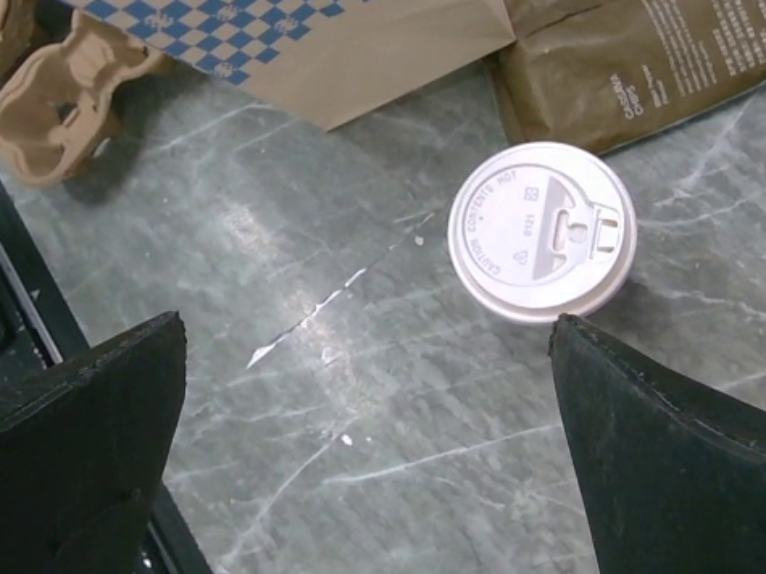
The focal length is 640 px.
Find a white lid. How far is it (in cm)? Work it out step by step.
Location: (542, 228)
Edges: (449, 232), (636, 232)
Span in pixels = 636 − 449 = 187 px
Real span ≈ 8.7 cm
Depth = focal length × real span / span in pixels = 640 × 8.7 / 187 = 29.8 cm
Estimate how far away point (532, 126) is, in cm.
40.8
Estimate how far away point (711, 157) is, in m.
0.393
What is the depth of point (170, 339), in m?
0.137
